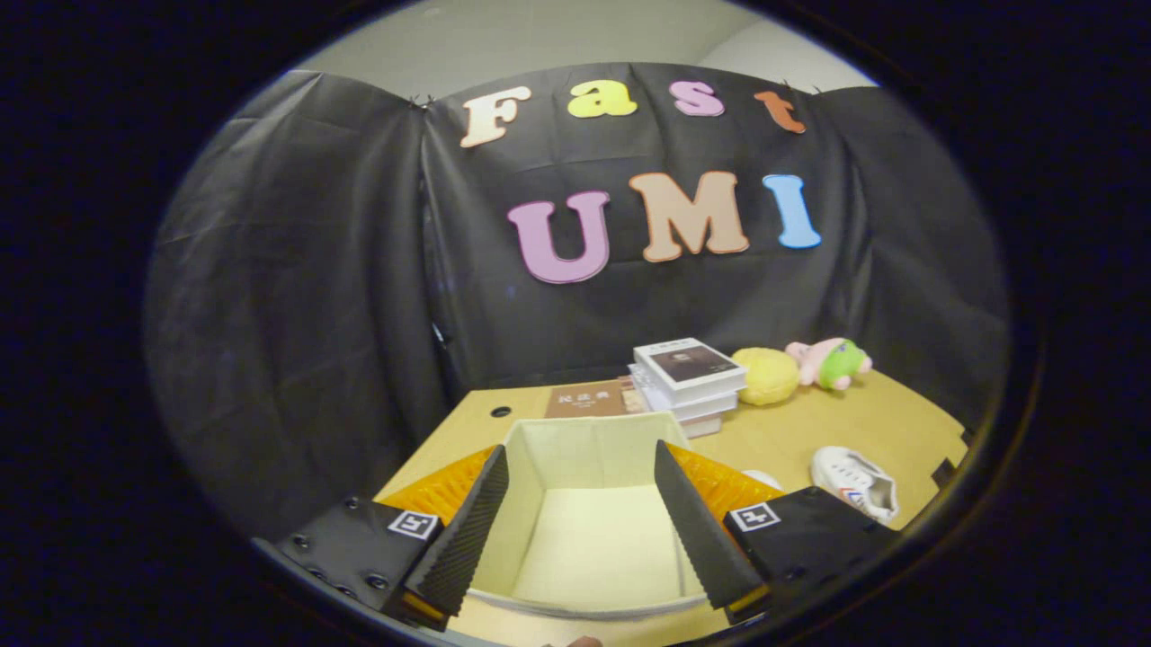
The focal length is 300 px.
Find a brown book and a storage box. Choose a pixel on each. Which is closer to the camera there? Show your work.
Brown book: at (586, 399), depth ≈ 67.1 cm
Storage box: at (584, 503), depth ≈ 34.6 cm
Depths: 34.6 < 67.1
Answer: storage box
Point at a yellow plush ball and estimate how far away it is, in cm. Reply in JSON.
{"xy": [767, 376], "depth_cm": 53.0}
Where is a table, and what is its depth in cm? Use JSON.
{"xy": [809, 431], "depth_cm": 41.5}
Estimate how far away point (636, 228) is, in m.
0.882
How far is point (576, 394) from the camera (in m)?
0.709
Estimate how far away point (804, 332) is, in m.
0.859
